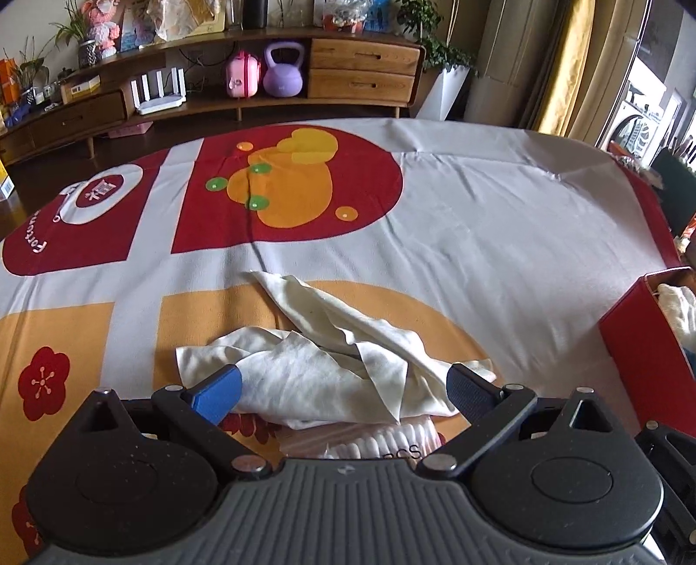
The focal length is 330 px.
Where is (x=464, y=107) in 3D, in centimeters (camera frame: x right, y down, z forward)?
(70.2, -106.9, 160.2)

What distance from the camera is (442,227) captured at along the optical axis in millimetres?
276

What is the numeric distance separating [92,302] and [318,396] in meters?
0.182

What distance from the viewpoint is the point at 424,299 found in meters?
0.223

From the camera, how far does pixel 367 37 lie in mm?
1149

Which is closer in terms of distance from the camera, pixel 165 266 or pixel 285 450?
pixel 285 450

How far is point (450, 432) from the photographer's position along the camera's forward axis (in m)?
0.162

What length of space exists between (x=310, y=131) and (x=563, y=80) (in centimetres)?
152.5

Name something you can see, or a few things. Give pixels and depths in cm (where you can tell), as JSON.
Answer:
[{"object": "sideboard", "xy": [360, 74], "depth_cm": 123.9}, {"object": "crumpled cloth", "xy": [330, 370], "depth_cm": 16.3}, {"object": "tablecloth", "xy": [500, 225], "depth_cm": 29.2}, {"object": "open box", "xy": [640, 330]}]

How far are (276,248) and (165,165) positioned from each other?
0.189 m

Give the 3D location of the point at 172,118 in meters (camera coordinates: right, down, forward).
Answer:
(-0.894, -0.882, 1.343)

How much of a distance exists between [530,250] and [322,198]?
20.2 centimetres

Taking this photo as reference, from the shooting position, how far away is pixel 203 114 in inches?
54.50

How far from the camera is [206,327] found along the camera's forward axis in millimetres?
190

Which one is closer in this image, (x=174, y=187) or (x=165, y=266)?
(x=165, y=266)

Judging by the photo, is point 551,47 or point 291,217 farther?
point 551,47

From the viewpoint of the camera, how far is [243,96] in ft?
3.996

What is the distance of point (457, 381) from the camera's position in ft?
0.386
